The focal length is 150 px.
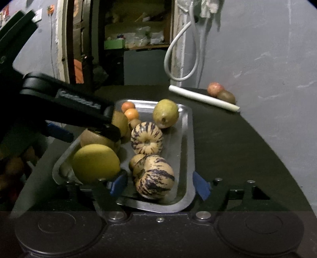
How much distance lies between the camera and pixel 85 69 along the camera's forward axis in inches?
52.22

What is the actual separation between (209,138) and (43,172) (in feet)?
1.040

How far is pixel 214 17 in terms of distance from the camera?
0.475 metres

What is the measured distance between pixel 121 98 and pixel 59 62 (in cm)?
64.8

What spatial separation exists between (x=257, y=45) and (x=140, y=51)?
96.2 centimetres

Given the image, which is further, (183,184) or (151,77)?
(151,77)

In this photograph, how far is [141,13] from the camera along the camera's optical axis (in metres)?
1.475

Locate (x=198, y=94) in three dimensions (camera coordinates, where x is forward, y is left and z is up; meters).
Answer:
(0.452, -0.121, 0.132)

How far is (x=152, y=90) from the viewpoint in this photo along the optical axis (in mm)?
523

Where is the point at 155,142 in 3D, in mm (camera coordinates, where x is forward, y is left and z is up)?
(211, 6, -9)

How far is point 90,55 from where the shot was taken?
49.64 inches

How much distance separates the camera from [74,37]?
1.140m

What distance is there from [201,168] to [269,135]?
0.689 ft

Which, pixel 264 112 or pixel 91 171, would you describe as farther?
pixel 264 112

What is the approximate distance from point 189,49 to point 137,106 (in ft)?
1.846

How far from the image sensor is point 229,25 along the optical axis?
387 mm

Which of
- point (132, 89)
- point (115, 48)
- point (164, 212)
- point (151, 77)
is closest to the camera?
point (164, 212)

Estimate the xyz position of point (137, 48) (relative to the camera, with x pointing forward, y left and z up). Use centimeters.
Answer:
(107.1, 19.1, 73.1)

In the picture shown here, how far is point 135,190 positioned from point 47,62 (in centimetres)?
99.9

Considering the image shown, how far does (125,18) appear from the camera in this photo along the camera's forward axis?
4.881 feet

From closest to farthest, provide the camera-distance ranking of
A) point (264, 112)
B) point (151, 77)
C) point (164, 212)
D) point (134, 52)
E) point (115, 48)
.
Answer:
point (164, 212), point (264, 112), point (134, 52), point (151, 77), point (115, 48)

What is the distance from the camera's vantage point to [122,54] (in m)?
1.755
